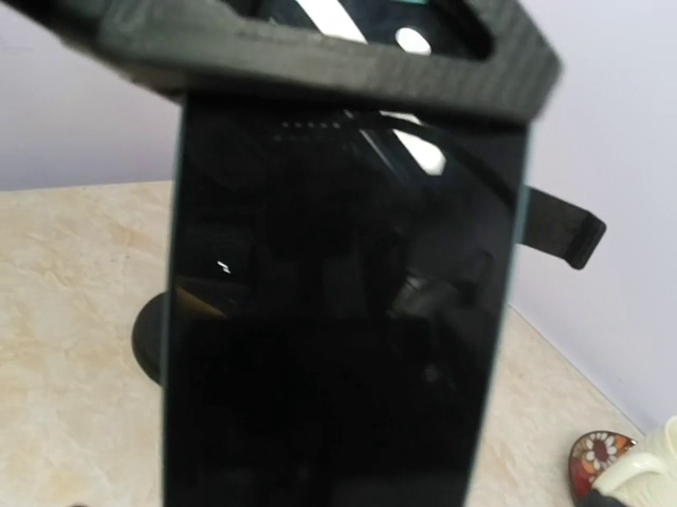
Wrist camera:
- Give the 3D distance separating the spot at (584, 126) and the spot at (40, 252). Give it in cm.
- 59.0 cm
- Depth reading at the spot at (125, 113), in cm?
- 56.7 cm
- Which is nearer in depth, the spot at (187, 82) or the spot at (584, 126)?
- the spot at (187, 82)
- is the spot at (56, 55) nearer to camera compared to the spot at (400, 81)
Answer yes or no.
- no
